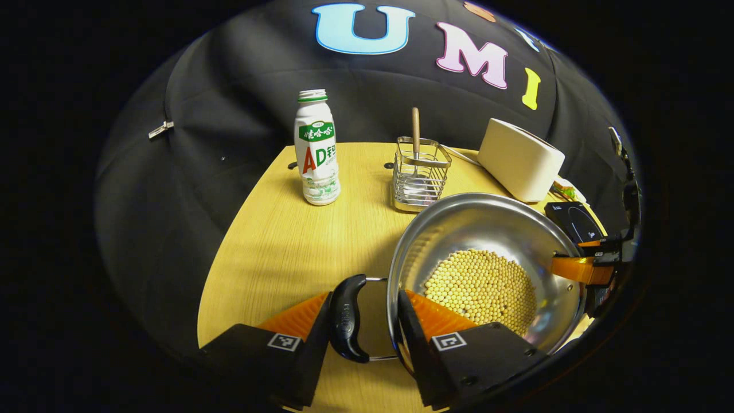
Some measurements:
Compare the depth of the white toaster at (518, 157) and the steel pot at (487, 223). Which is farther?

The white toaster, I'd say.

Depth difference? the surface at (469, 249) vs. the surface at (485, 327). Roughly is fine.

Looks like 0.15m.

Give me the range from the camera to the white drink bottle at (316, 148). Roughly is fine.

About 0.21m from the camera.

Please tell me the depth of the surface at (379, 213) as seen from the camera. Roughly is fine.

It's about 0.28m away.

Quick one: the surface at (524, 198) or the surface at (455, 110), which is farther out from the camera?

Looks like the surface at (455, 110).

Report the depth value at the surface at (377, 164). Roughly is fine.

I'd estimate 0.41m.

How far from the camera would you say the surface at (253, 304) is? Roughly is fine.

Roughly 0.14m from the viewpoint.

